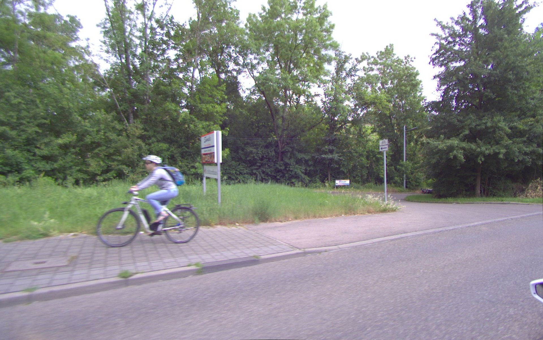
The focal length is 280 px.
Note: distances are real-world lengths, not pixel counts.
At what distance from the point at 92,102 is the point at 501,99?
28251mm

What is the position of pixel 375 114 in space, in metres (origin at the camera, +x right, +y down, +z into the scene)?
(15.07, -8.20, 41.10)

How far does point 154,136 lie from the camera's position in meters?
21.7

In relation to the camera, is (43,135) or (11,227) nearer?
(11,227)

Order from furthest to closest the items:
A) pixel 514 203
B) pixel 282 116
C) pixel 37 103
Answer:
pixel 282 116, pixel 37 103, pixel 514 203

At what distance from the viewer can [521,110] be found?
1810 centimetres

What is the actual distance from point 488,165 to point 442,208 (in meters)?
8.83

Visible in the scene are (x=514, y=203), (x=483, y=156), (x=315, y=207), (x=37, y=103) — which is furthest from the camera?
(x=37, y=103)

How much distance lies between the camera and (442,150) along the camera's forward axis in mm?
17676

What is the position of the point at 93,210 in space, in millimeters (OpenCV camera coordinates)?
(-4533, 938, 7003)

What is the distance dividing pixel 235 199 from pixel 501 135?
52.0 feet

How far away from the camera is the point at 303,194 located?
37.5 ft

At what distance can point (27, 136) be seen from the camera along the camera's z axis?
18018mm

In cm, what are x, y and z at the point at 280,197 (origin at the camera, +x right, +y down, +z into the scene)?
(28, 96, 1103)

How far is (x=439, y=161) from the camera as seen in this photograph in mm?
17882

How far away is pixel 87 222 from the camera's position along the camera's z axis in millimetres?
6346

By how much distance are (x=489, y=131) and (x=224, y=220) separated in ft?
56.3

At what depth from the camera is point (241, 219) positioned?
321 inches

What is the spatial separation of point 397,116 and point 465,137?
22.3 m

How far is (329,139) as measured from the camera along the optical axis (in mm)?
36132

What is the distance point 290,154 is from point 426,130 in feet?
68.7

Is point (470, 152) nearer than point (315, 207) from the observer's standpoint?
No

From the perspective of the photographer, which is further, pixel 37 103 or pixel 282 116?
pixel 282 116
